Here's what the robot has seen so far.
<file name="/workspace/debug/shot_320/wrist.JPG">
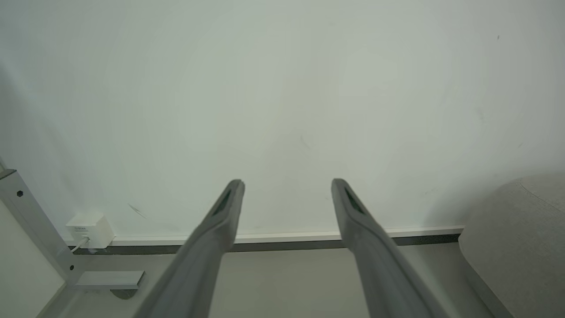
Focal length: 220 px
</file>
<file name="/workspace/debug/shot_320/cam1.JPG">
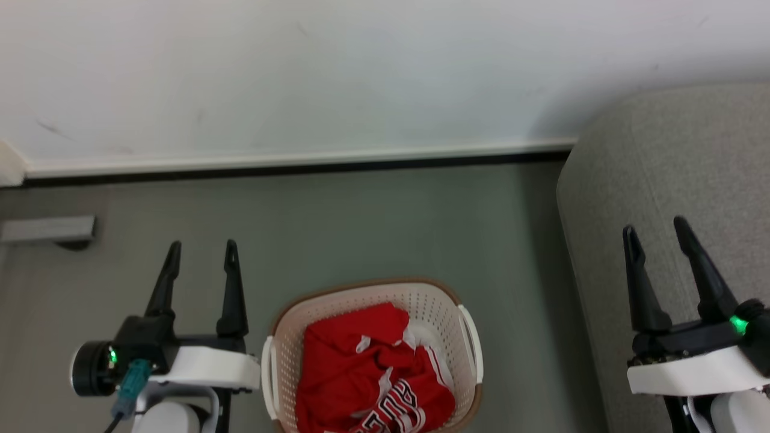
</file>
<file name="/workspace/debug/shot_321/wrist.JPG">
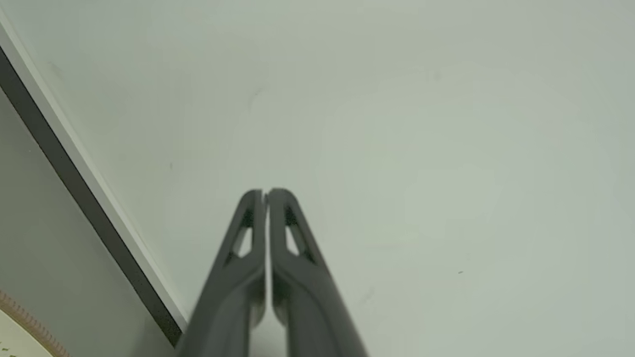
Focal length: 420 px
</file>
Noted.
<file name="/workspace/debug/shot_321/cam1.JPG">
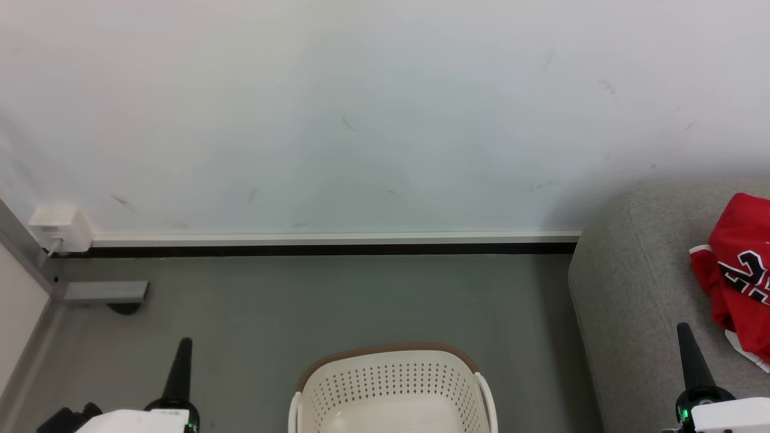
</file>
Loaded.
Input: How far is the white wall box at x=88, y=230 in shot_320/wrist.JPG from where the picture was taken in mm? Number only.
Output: 564
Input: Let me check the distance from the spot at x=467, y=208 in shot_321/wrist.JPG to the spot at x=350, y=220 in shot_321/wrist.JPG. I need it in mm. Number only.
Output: 177
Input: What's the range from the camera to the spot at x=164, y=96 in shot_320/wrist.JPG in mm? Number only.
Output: 454
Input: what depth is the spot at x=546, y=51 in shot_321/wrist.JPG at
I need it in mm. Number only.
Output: 550
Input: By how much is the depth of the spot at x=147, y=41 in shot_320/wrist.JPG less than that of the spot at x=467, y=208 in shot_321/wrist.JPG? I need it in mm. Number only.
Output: 268
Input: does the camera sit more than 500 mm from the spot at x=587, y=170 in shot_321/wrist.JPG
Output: yes
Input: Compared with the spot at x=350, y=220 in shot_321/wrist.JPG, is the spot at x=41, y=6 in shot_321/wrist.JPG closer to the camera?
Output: yes
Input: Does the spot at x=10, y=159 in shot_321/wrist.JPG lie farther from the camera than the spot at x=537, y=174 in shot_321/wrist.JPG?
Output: no
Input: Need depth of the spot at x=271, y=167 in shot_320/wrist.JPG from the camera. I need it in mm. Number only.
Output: 543
